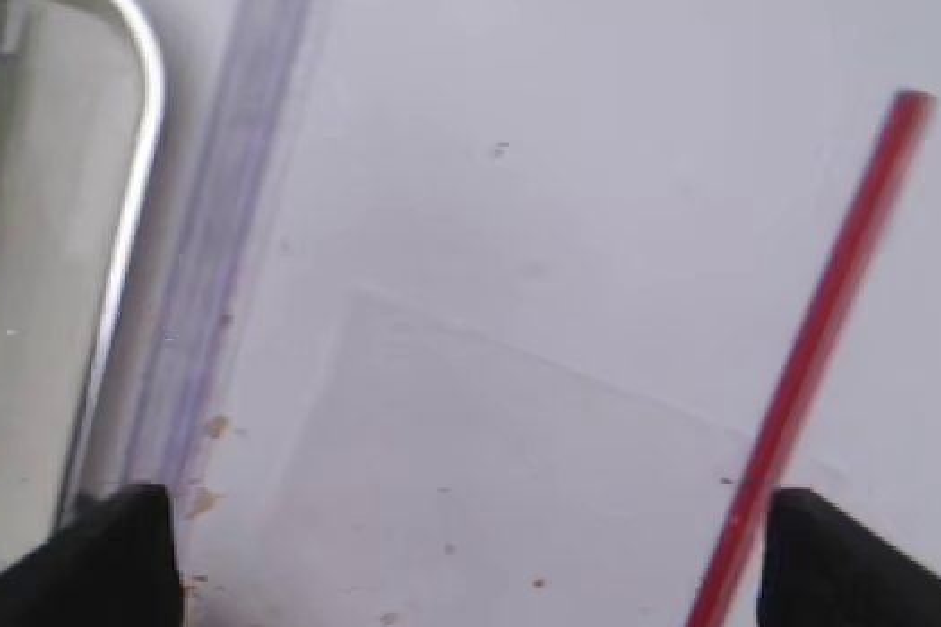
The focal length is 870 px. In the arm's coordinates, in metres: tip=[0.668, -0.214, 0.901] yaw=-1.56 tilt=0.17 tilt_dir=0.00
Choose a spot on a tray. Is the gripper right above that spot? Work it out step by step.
Tray: pixel (77, 153)
Going straight down, the gripper lands at: (466, 334)
Offset right in the picture ≈ -0.100 m
Offset up in the picture ≈ 0.050 m
Picture right, in the arm's axes = (cos(yaw), sin(yaw)) = (cos(-1.56), sin(-1.56)) = (0.011, -1.000)
Picture up, in the arm's axes = (-sin(yaw), cos(yaw)) = (1.000, 0.011)
Move = offset right * picture right + offset up * picture up = -0.100 * (0.011, -1.000) + 0.050 * (1.000, 0.011) = (0.049, 0.101) m
Target = tip + move = (0.668, -0.214) + (0.049, 0.101) = (0.717, -0.113) m
Length of the move = sqrt(0.049^2 + 0.101^2) = 0.112 m
Lined up (within 0.02 m)? 0.112 >= 0.02, so no
